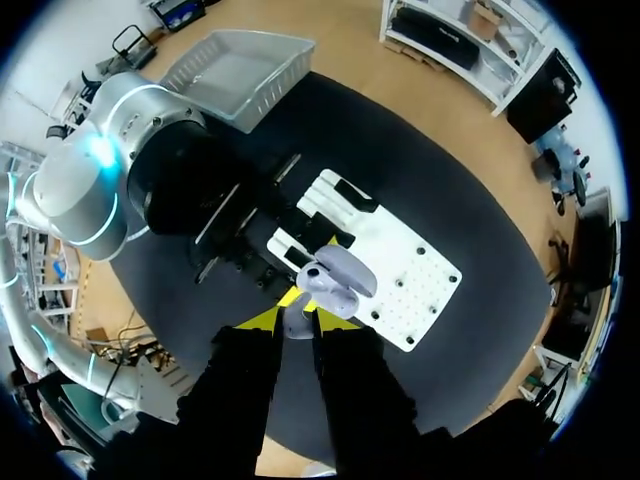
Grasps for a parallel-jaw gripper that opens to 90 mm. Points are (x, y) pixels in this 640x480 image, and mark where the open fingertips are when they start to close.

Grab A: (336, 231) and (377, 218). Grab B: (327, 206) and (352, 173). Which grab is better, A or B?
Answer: B

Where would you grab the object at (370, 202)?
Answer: [[346, 210], [362, 189]]

